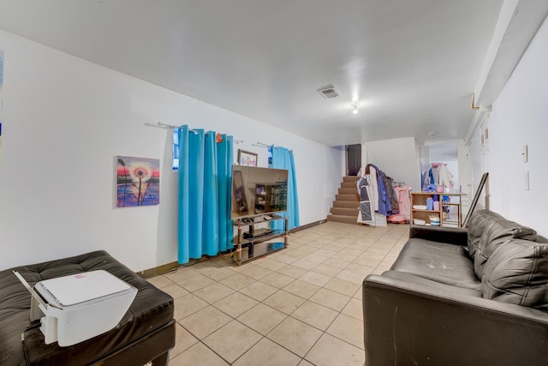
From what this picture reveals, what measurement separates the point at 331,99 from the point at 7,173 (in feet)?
11.8

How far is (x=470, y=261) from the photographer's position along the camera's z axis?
2113 millimetres

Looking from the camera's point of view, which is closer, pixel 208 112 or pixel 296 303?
pixel 296 303

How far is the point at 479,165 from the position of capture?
14.0 ft

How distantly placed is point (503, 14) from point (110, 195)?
375cm

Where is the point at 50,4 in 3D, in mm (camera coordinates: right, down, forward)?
(-1571, -1250, 1555)

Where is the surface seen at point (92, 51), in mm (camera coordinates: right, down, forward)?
(-1741, -1261, 2119)

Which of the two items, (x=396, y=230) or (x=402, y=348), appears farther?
(x=396, y=230)

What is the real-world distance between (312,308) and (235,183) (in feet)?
6.41

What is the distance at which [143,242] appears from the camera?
271 cm

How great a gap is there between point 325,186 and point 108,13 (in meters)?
6.04

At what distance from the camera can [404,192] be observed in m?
6.81

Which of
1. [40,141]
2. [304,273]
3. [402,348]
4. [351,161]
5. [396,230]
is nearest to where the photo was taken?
[402,348]

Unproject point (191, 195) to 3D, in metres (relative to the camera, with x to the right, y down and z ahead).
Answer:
(-1.14, 0.17, 3.06)

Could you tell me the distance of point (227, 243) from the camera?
3.43 metres

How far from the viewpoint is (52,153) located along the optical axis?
2.08 metres

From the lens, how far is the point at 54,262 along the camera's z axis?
77.6 inches

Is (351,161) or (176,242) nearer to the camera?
(176,242)

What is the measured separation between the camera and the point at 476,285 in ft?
5.20

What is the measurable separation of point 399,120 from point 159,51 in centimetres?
414

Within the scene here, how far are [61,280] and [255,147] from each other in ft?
11.2

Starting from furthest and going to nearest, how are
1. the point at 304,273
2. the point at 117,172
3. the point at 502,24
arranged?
the point at 304,273
the point at 117,172
the point at 502,24

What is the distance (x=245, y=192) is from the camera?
11.4ft
